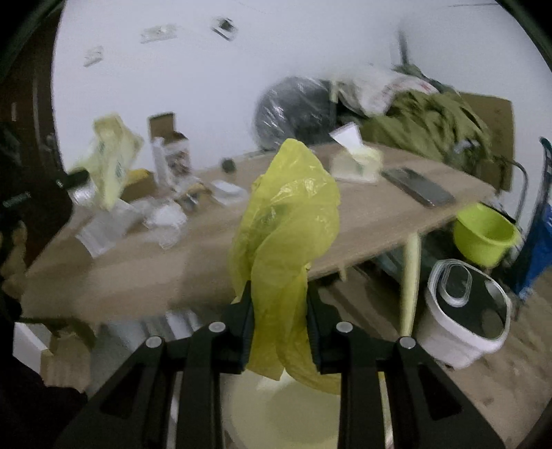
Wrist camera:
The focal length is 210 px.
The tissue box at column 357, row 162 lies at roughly 39.1 cm from the camera.
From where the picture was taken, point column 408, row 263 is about 42.5 cm away.
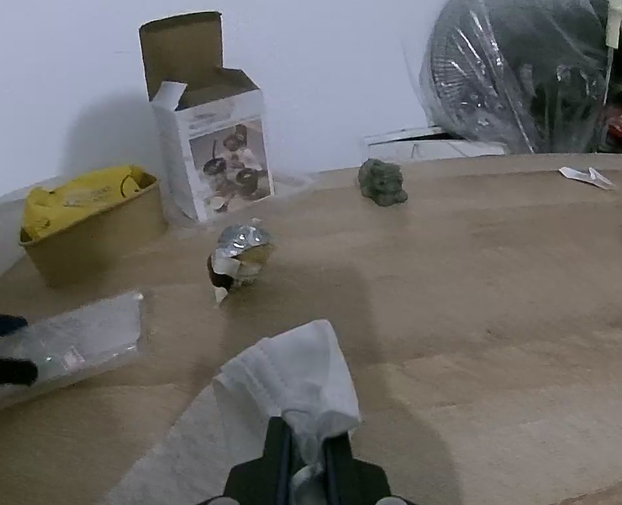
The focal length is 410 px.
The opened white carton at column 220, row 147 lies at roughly 39.4 cm from the camera.
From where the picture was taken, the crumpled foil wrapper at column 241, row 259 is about 27.7 cm away.
